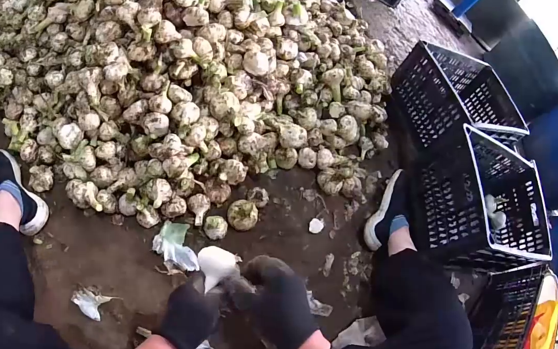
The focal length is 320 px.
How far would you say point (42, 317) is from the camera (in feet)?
1.556

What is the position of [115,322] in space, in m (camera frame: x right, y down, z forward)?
(-0.321, 0.290, 0.521)

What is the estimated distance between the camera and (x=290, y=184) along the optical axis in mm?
780

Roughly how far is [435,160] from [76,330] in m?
0.951

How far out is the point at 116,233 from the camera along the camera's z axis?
595 mm

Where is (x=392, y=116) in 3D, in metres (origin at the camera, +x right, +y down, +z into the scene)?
(0.367, -0.192, 0.969)

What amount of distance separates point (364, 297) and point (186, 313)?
0.558m

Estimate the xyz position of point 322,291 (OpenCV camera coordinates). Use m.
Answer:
(0.109, 0.269, 0.709)

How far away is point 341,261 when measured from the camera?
76.5cm

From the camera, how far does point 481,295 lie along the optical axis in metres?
0.803

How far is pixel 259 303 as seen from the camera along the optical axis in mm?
369

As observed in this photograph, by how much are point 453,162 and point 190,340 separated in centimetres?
72.3

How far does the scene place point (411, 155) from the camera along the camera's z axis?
882 mm

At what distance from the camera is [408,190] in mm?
864

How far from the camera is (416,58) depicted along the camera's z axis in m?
0.852
